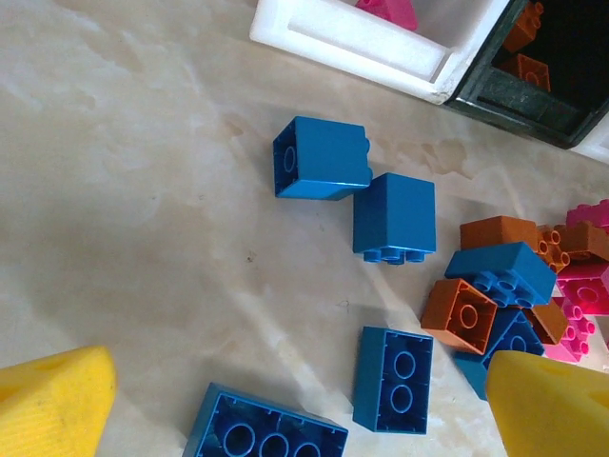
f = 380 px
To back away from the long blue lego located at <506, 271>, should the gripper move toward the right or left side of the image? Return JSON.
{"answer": "left"}
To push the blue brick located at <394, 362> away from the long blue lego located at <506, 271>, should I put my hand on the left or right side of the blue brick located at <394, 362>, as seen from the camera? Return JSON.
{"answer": "right"}
